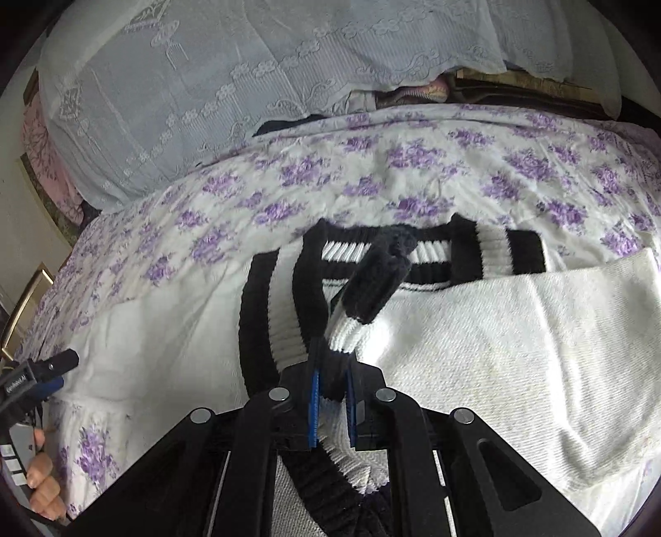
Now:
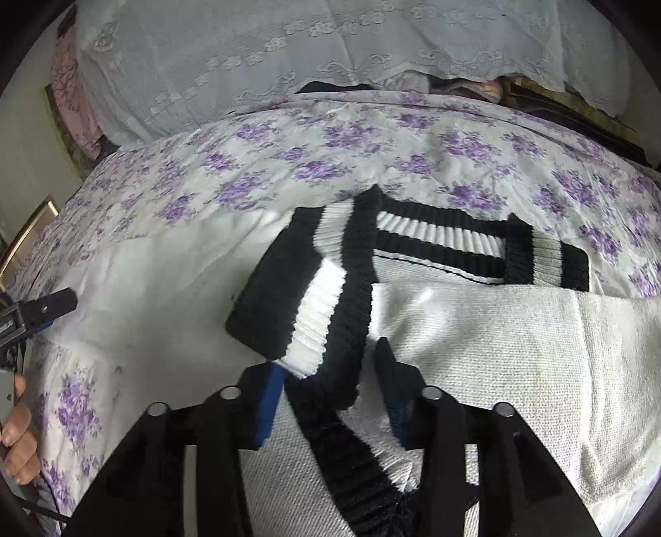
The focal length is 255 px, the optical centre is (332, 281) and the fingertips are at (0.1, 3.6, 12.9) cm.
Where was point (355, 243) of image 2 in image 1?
[304, 279]
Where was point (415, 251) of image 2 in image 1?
[362, 274]
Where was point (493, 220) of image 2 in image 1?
[440, 225]
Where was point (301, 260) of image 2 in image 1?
[262, 304]
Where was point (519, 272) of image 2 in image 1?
[466, 271]
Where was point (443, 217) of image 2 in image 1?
[387, 235]
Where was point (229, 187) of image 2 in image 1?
[201, 243]
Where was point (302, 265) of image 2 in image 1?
[263, 308]
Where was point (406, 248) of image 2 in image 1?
[353, 273]
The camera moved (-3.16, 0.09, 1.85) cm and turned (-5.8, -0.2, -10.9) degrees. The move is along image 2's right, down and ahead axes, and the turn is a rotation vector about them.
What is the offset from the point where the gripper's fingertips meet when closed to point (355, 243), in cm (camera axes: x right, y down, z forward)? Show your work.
Match in image 1: (304, 279)
Lens distortion: small
Corrected for the turn = (304, 279) rotated by (5.8, 0.2, 10.9) degrees = (308, 248)
Shift in x = 308 - 355 = -47 px
Pixels from centre = 308 - 332 = -24 px
Depth = (focal length × move right - pixels from centre × move ahead) / shift = (255 × (-3.16) - (-24) × 1.85) / (-47) = (-805.8 - (-44.4)) / (-47) = -761.4 / (-47) = 16.2 cm
Right of the camera = (x - centre x) × depth / focal length = (355 - 332) × 16.2 / 255 = 1.5 cm
Down from the camera = (y - centre y) × depth / focal length = (243 - 281) × 16.2 / 255 = -2.4 cm
From the fingertips = (right, down, depth) - fingertips = (1.5, -2.4, 16.2) - (0.1, 3.6, 12.9) = (1.4, -6.0, 3.3) cm
If I closed now, would that point be between the fingertips? no
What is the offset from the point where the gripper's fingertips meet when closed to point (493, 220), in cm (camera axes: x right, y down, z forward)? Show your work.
Match in image 1: (440, 225)
Lens distortion: too large to triangulate
Estimated depth ≈ 17.4 cm
Right of the camera ≈ 13.2 cm
Down from the camera ≈ -4.9 cm
From the fingertips = (right, down, depth) - fingertips = (13.2, -4.9, 17.4) - (0.1, 3.6, 12.9) = (13.1, -8.5, 4.5) cm
If I closed now, would that point be between the fingertips? no
